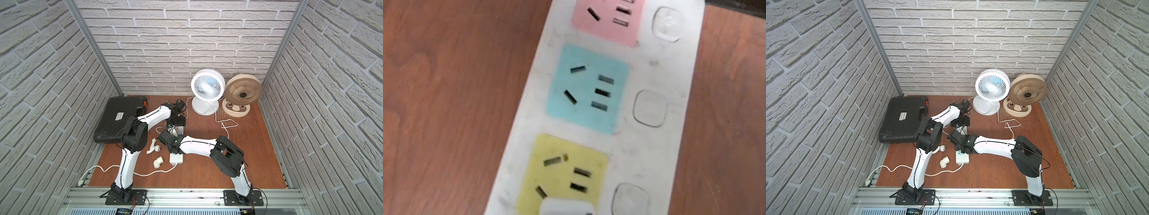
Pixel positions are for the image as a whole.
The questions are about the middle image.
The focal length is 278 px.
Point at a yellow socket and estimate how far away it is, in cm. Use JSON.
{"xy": [564, 173], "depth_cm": 11.6}
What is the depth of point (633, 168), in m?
0.117
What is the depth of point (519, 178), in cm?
11.6
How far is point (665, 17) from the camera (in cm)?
13.0
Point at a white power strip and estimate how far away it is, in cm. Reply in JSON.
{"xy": [663, 74], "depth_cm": 12.6}
